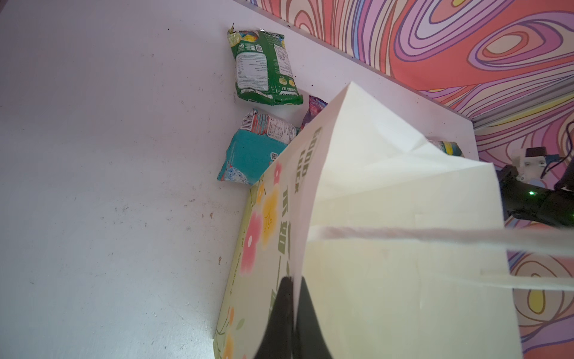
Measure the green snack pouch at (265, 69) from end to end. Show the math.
True size ≈ 13.8 cm
Opposite edges: (259, 30), (271, 104)
Size in the image = √((271 − 259)² + (104 − 30)²) = 75 px
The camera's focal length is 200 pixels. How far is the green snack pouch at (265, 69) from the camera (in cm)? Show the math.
Distance = focal length × true size ÷ size in the image = 200 × 13.8 ÷ 75 = 36.8 cm
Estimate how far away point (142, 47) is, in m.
0.322
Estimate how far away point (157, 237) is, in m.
0.274
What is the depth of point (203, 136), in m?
0.328
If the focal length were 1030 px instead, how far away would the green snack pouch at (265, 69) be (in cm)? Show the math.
Distance = focal length × true size ÷ size in the image = 1030 × 13.8 ÷ 75 = 189.5 cm
